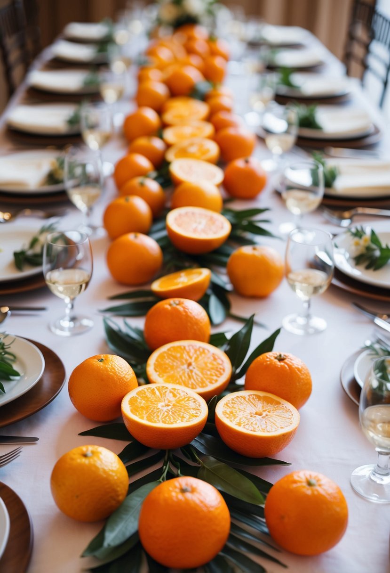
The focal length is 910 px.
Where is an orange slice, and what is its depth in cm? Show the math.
Location: (164, 415)
Opposite edges: (122, 412), (206, 419)
Span in the image = √((206 - 122)² + (419 - 412)²) = 84 px
Actual span ≈ 9.4 cm
Depth = focal length × actual span / span in the image = 910 × 9.4 / 84 = 101.8 cm
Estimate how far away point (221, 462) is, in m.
0.985
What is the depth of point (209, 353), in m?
1.106
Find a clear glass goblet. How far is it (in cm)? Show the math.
Location: (308, 275)
Opposite edges: (304, 334), (312, 228)
Span in the image = √((312 - 304)² + (334 - 228)²) = 106 px
Actual span ≈ 14.4 cm
Depth = focal length × actual span / span in the image = 910 × 14.4 / 106 = 123.6 cm
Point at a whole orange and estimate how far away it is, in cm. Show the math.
Location: (184, 522)
Opposite edges: (153, 558), (215, 488)
Span in the image = √((215 - 153)² + (558 - 488)²) = 94 px
Actual span ≈ 9.1 cm
Depth = focal length × actual span / span in the image = 910 × 9.1 / 94 = 88.1 cm
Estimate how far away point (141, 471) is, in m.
0.997
